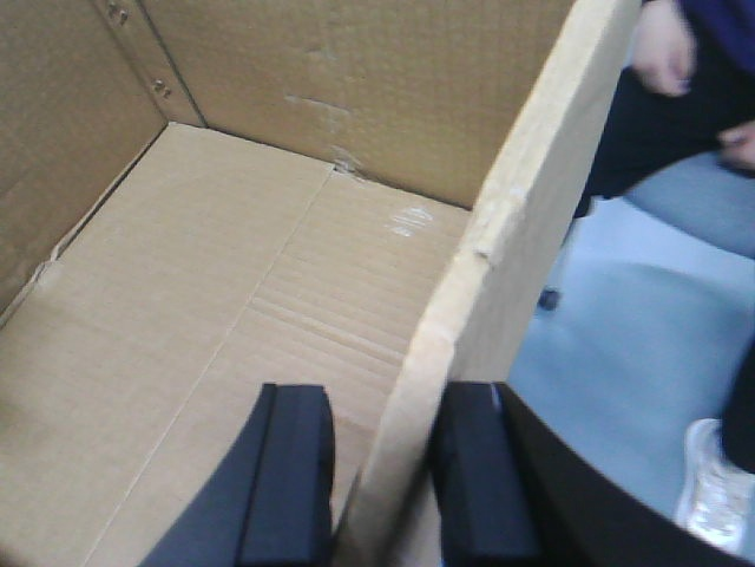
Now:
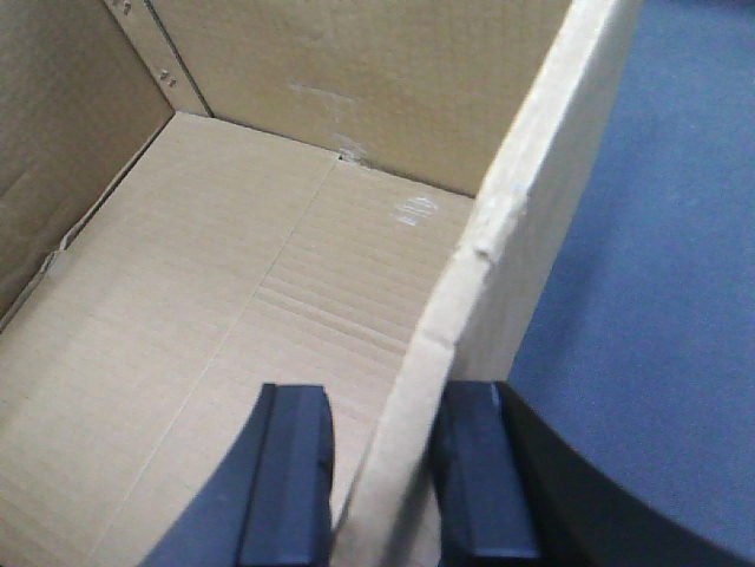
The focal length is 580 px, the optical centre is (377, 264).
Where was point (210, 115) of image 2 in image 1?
[204, 125]
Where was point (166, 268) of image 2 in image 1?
[160, 277]
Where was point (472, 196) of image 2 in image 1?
[466, 207]
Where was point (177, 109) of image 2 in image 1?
[171, 119]
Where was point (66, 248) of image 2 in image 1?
[57, 259]
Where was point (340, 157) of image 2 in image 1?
[334, 168]
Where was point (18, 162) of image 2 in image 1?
[11, 169]
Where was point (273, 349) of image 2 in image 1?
[267, 358]
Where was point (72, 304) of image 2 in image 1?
[64, 312]
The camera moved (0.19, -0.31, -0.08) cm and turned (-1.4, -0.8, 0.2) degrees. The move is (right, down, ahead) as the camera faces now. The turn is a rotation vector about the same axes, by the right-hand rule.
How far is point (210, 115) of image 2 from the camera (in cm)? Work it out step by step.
Match in image 1: (204, 125)
Lens distortion: small
Without the rotation = (204, 125) rotated by (1.4, 0.8, -0.2) degrees = (211, 111)
Parallax in y = 111 − 115 = -4 px, too small to triangulate
Depth by eye ≈ 41.3 cm
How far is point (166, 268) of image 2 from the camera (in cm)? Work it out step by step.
Match in image 1: (160, 277)
Lens distortion: small
Without the rotation = (160, 277) rotated by (1.4, 0.8, -0.2) degrees = (169, 264)
Parallax in y = 264 − 268 = -4 px, too small to triangulate
Depth by eye ≈ 35.7 cm
